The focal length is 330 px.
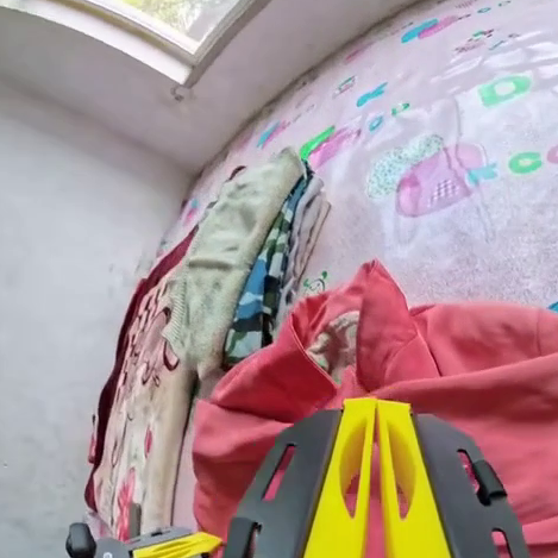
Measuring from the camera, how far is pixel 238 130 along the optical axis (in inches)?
97.38

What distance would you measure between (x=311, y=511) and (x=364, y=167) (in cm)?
77.0

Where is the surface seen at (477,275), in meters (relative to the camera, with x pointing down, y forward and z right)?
(-0.018, 0.374, 0.242)

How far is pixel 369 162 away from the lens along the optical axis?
0.741 meters

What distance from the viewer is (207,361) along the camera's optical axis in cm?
63.0

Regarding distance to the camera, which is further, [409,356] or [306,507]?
[409,356]

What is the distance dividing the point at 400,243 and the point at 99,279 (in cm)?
213.8

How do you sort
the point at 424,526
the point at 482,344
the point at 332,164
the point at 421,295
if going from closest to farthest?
1. the point at 424,526
2. the point at 482,344
3. the point at 421,295
4. the point at 332,164

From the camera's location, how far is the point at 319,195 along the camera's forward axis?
74.0 cm

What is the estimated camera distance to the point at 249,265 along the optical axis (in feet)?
2.179

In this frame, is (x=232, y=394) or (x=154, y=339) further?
(x=154, y=339)

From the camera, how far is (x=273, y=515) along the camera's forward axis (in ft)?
0.206

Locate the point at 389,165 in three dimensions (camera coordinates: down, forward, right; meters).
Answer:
(-0.242, 0.669, 0.211)

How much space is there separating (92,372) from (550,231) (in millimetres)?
2264

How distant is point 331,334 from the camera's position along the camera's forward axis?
18.13 inches

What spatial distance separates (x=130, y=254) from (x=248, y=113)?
1.222 metres

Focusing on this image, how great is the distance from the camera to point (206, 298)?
0.703m

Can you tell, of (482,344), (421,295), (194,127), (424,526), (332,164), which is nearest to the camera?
(424,526)

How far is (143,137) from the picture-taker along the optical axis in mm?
2544

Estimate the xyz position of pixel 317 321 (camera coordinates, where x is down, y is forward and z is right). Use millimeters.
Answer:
(63, 502, 57)

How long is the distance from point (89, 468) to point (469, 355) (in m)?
2.177

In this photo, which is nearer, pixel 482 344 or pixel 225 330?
pixel 482 344

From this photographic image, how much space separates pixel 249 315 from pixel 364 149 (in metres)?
0.494
